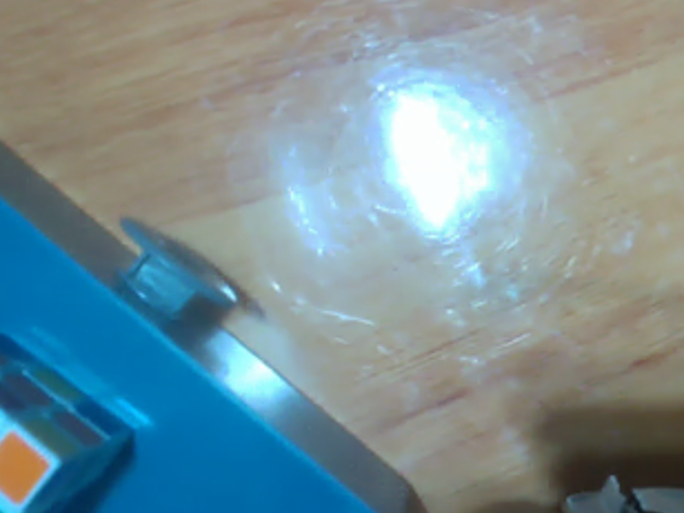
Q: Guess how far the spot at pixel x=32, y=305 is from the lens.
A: 348 millimeters
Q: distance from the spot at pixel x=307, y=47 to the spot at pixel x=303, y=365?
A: 106 millimeters
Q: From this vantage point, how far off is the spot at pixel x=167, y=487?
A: 340 millimeters
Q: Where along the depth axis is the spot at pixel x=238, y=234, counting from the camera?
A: 343 millimeters
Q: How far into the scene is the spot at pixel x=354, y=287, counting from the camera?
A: 337 millimeters
